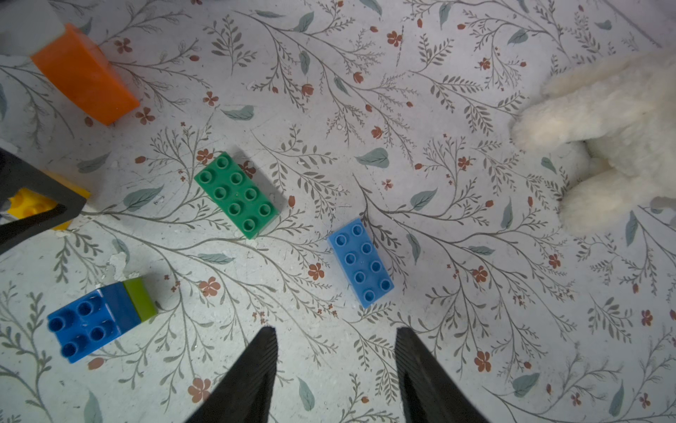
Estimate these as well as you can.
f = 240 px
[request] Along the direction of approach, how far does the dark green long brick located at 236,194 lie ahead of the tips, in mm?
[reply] 111 mm.
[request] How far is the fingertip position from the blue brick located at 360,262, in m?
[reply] 0.107 m.
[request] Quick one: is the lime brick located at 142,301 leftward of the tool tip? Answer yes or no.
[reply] Yes.
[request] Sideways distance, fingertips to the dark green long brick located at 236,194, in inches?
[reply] Left by 3.2 in.
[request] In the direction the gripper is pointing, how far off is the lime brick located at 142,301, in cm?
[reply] 6.6 cm.
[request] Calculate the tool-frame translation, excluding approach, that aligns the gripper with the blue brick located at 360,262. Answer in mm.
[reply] Right by 20 mm and down by 40 mm.
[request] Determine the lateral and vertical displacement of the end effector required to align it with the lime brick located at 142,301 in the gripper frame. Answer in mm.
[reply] Left by 147 mm and down by 51 mm.
